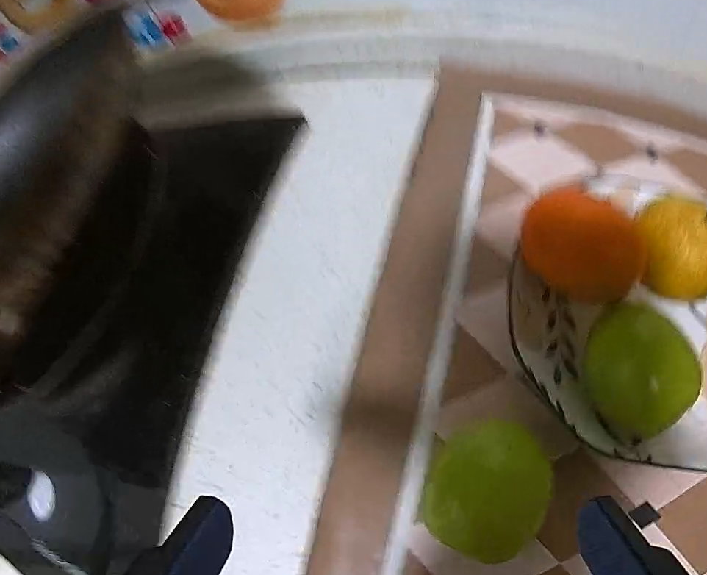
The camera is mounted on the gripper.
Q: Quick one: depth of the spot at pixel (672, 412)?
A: About 146 millimeters.
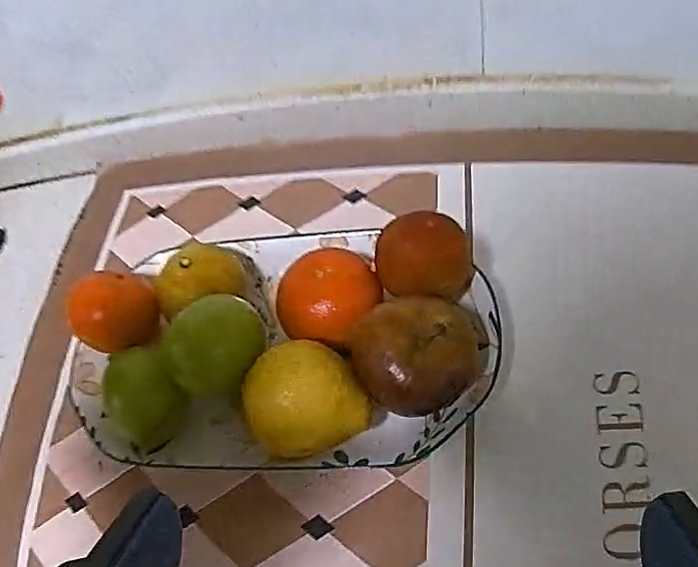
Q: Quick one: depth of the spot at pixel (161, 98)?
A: About 492 millimeters.
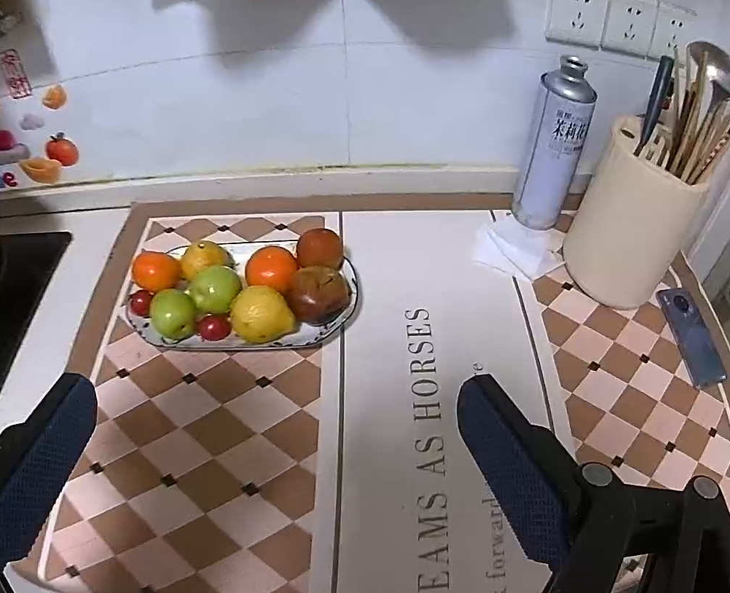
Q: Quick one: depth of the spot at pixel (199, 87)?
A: About 512 millimeters.
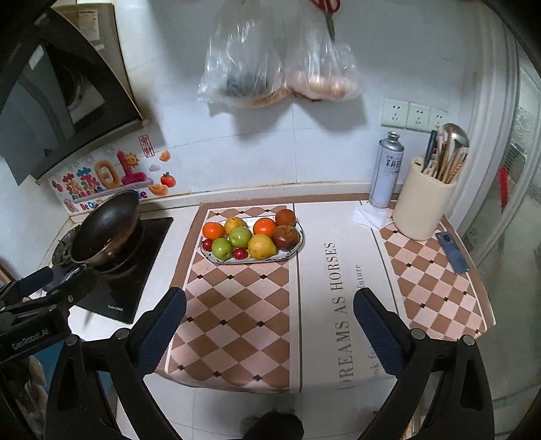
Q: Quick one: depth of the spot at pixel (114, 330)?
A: About 410 millimeters.
